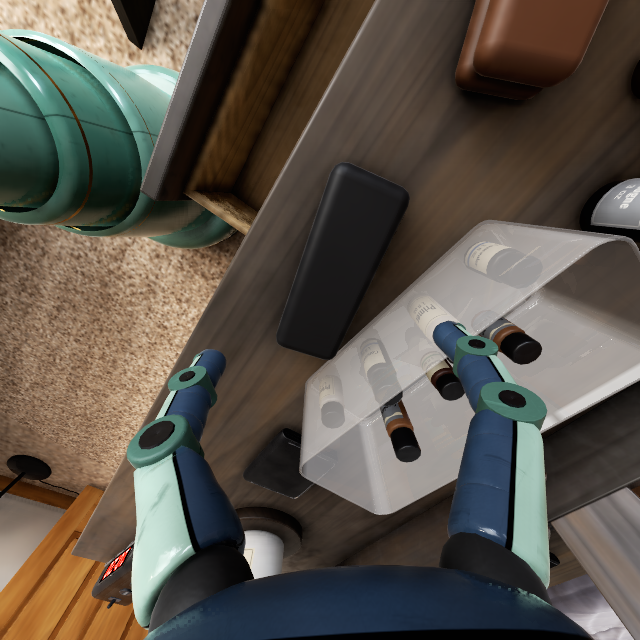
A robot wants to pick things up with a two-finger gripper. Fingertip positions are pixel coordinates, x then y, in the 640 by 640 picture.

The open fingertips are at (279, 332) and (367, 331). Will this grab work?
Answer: No

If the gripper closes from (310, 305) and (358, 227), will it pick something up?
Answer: No

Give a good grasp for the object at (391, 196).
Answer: [[288, 253], [373, 284]]

